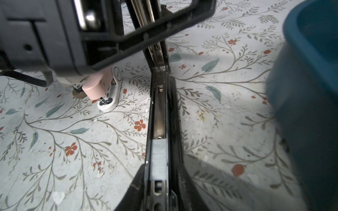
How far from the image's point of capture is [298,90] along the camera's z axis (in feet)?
0.243

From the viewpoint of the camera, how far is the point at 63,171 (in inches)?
5.12

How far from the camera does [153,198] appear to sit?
0.252 ft

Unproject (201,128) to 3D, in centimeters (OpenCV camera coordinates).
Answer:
(4.0, 2.5, 12.2)

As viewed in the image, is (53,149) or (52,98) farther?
(52,98)

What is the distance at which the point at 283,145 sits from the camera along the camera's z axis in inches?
3.89

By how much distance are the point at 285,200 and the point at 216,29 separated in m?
0.227

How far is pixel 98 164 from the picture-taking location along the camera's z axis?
4.95 inches

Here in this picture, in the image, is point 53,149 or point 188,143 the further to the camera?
point 53,149

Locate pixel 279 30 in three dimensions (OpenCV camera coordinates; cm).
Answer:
(17.2, -9.9, 17.5)

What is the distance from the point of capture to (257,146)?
103 mm

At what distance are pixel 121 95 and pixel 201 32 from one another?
18.0 cm

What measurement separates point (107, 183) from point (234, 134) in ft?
0.420

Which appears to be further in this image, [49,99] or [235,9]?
[235,9]

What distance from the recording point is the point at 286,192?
8.4 centimetres

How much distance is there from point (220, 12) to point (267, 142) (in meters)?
0.251

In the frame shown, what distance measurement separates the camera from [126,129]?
0.464 feet
